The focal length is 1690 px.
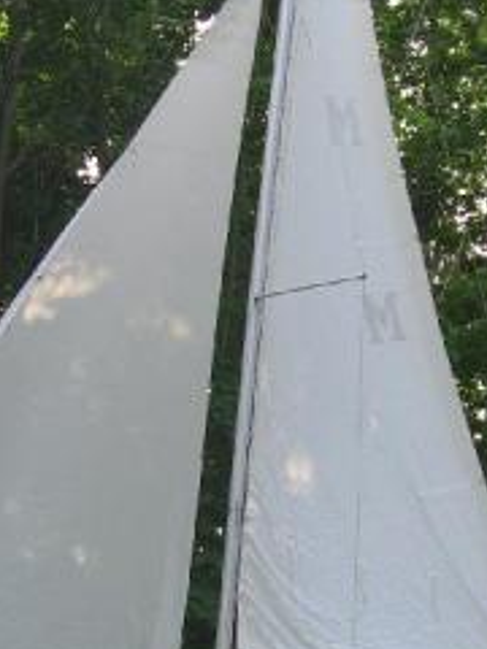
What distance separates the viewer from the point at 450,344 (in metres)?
19.1

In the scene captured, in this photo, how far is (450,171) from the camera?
2023cm

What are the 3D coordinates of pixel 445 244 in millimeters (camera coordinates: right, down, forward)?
(2462, -972, 20669)

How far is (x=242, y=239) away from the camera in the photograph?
1722 centimetres

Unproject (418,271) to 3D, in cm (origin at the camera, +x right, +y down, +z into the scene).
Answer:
(131, -40, 1274)

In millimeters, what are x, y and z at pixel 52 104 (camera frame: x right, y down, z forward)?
(-1917, -2214, 17267)

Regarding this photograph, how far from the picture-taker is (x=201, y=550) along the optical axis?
1549 centimetres

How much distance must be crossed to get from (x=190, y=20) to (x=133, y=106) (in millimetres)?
1739

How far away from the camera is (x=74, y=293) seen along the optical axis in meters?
11.4

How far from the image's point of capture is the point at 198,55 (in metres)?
12.5

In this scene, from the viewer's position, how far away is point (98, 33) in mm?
16672

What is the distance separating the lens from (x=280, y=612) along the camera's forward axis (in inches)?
443

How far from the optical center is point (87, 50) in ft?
55.3

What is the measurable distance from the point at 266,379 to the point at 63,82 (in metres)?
6.31
